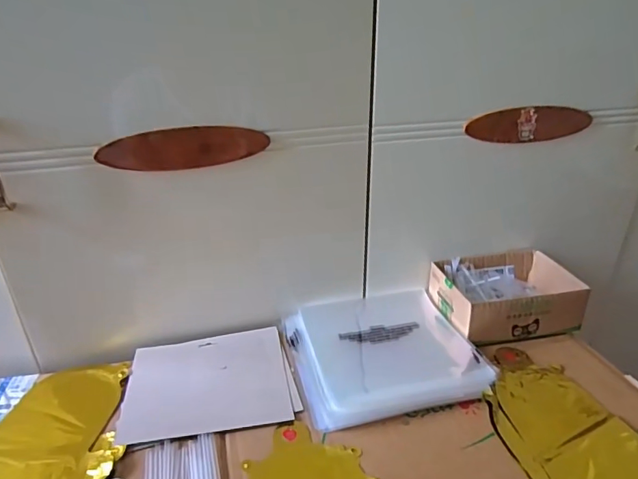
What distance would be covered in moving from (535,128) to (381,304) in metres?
0.339

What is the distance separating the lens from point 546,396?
0.555 metres

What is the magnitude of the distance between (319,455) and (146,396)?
0.219 m

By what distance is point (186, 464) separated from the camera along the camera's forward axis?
48.1 centimetres

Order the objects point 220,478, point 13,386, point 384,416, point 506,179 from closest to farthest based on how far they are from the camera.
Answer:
1. point 220,478
2. point 384,416
3. point 13,386
4. point 506,179

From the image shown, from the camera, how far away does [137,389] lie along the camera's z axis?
0.571 metres

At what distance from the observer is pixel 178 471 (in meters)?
0.475

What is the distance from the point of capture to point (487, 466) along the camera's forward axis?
476 mm

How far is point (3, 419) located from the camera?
0.544 m

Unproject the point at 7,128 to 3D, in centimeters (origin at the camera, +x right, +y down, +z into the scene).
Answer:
(-34.2, -12.2, 51.5)

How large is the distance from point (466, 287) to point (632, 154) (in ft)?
1.074

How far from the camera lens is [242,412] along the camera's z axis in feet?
1.778

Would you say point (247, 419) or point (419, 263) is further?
point (419, 263)

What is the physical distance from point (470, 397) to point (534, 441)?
0.256 ft

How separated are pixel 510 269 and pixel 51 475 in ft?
2.181

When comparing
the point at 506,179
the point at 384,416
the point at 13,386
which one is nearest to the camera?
the point at 384,416

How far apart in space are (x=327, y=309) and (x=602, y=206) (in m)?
0.488

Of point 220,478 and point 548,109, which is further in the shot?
point 548,109

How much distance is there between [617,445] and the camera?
490mm

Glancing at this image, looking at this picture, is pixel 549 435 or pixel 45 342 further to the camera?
pixel 45 342

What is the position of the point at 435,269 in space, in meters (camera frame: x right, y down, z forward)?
(0.175, 0.046, 0.701)

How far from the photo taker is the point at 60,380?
1.980ft

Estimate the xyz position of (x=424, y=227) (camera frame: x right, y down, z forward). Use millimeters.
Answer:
(164, -19, 724)
